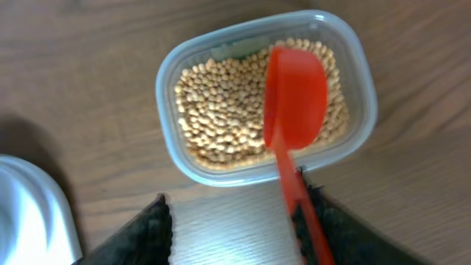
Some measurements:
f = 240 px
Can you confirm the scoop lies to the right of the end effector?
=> Yes
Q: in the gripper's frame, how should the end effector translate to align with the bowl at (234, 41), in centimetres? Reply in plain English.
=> You point straight at the bowl at (234, 41) after moving 0.0 centimetres to the right and 5.7 centimetres up.
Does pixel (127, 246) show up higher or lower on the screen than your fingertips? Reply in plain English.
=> In the photo, pixel (127, 246) appears lower than the fingertips.
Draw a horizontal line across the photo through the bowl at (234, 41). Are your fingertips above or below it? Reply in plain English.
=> The fingertips appear below the bowl at (234, 41) in the photo.
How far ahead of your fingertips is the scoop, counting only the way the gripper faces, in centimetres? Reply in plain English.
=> The remaining forward travel before the fingers are even with the scoop is 8.1 centimetres.
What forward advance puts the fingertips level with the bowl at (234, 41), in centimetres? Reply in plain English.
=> The fingertips would draw level with the bowl at (234, 41) after a forward move of 12.8 centimetres.
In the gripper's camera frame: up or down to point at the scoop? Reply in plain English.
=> As shown by the wrist cam, the gripper reaches the scoop in aim by moving up.
